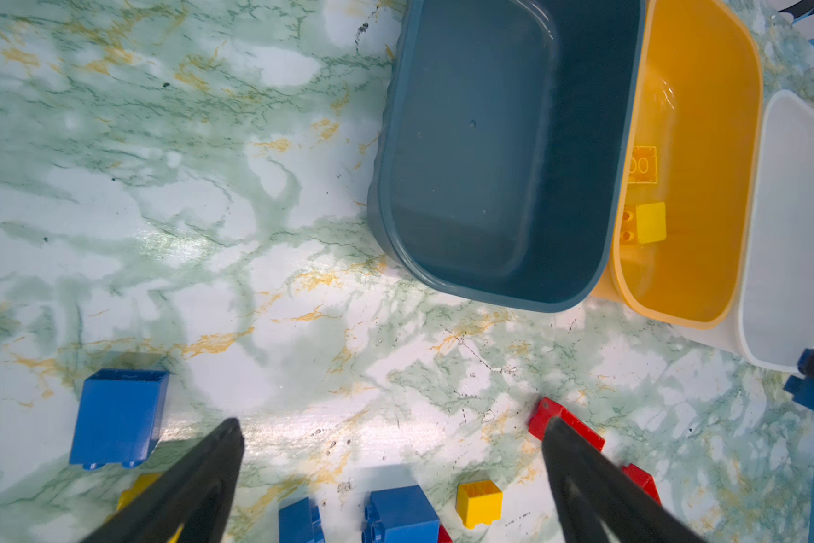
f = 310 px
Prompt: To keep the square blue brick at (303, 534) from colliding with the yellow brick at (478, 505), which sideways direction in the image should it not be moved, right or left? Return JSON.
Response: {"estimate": "right"}

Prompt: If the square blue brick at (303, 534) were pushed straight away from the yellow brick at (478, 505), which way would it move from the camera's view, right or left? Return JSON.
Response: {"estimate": "left"}

